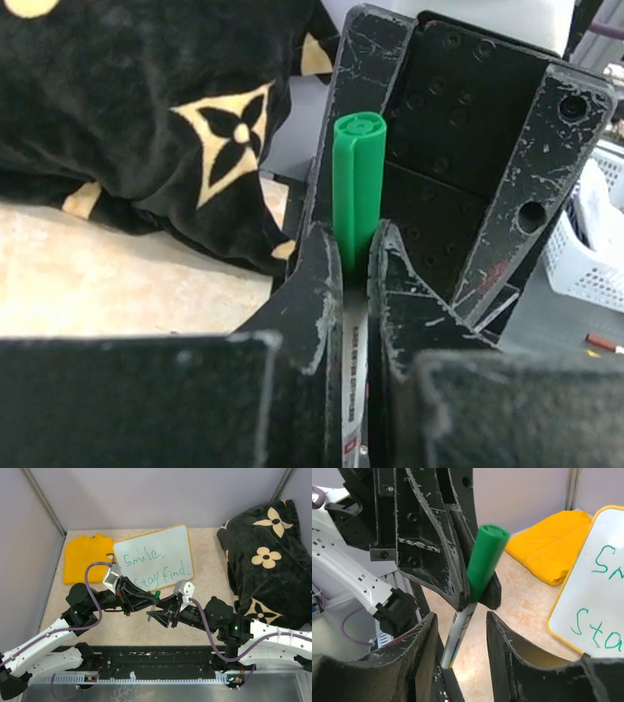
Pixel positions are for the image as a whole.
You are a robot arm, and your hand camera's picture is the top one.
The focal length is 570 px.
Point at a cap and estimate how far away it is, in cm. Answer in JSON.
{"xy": [358, 183], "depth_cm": 13.0}
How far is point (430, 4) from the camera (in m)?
0.187
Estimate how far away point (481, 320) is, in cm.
18.3
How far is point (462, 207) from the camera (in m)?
0.191
